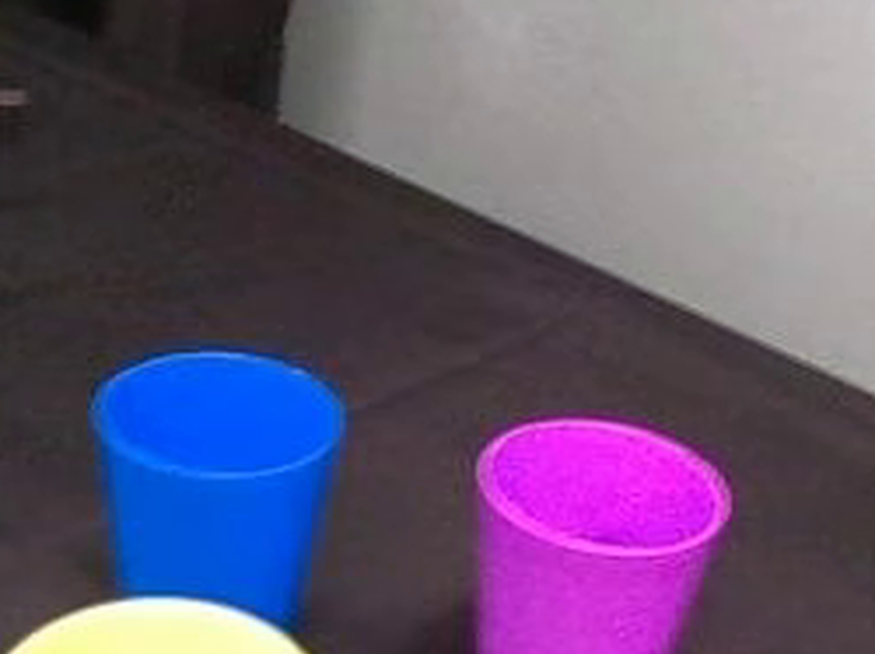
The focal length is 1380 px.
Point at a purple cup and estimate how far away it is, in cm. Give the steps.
Position in the image: (600, 512)
Edge pixels: (477, 596), (691, 596)
Span in the image = 691 - 477 = 214 px
Actual span ≈ 5.5 cm
Distance from the camera = focal length · actual span / span in the image = 1380 · 5.5 / 214 = 35.5 cm
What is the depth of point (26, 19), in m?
0.91
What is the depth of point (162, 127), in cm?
77.1
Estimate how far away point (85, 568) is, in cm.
42.9
